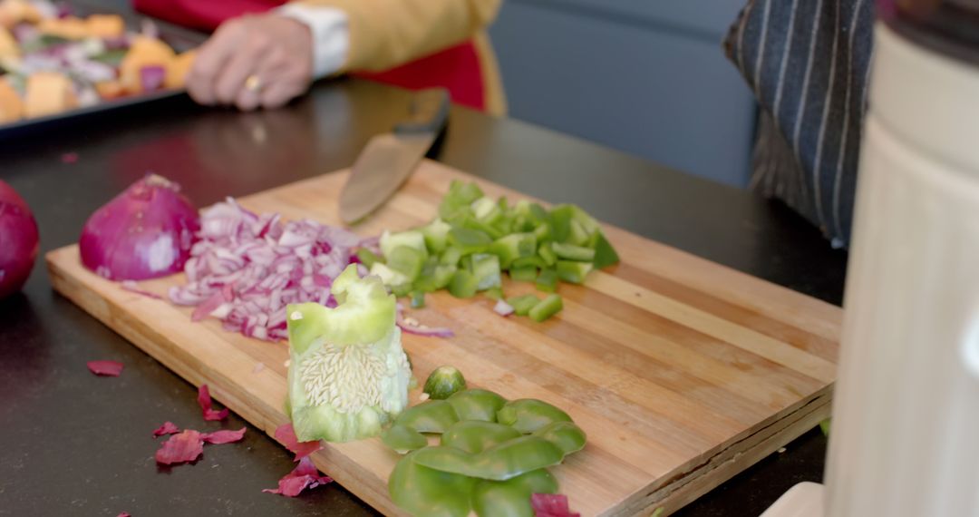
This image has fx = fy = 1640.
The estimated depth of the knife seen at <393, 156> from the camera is 1266 mm.
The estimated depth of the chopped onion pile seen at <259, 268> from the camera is 1044 mm.
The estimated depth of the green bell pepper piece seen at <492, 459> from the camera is 816 mm.
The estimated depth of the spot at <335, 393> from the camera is 888 mm.
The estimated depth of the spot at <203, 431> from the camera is 933 mm.
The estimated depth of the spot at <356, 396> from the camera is 888 mm.
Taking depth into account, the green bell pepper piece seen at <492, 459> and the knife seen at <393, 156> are 490 mm apart.
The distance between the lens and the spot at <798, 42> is 1162 mm.
